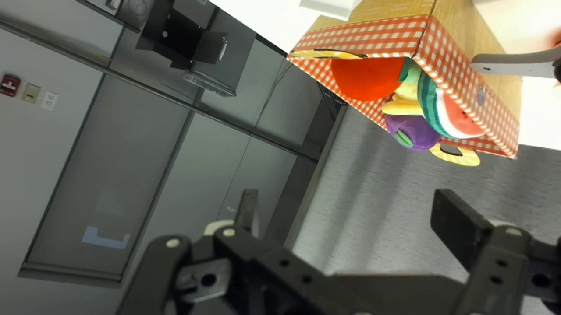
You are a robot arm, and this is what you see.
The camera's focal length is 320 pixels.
Can you tell how far the watermelon slice at pixel (456, 116) is from the camera? A rough figure will do. Answer in a sentence. Answer: The camera sees the watermelon slice at pixel (456, 116) at a depth of 14 inches.
Let me know the depth of the red-checked picnic basket at pixel (464, 57). A rough figure will do. Answer in a sentence. Answer: Seen from the camera, the red-checked picnic basket at pixel (464, 57) lies at a depth of 12 inches.
Identify whichever of the spot at pixel (62, 68) and the spot at pixel (138, 259) lies farther from the camera. Answer in a sentence. Answer: Given the spot at pixel (62, 68) and the spot at pixel (138, 259), the farther one from the lens is the spot at pixel (138, 259).
If I drew a straight line from the spot at pixel (335, 292) to the red-checked picnic basket at pixel (464, 57), how long would it be? A rough figure will do. Answer in a sentence. Answer: The spot at pixel (335, 292) and the red-checked picnic basket at pixel (464, 57) are 12 inches apart.
Estimate the camera's range to the spot at pixel (512, 247). A rough figure will do. Answer in a sentence. Answer: From the lens, the spot at pixel (512, 247) is about 4 inches away.
Is the spot at pixel (335, 292) less than 6 inches out from the lens? Answer: Yes
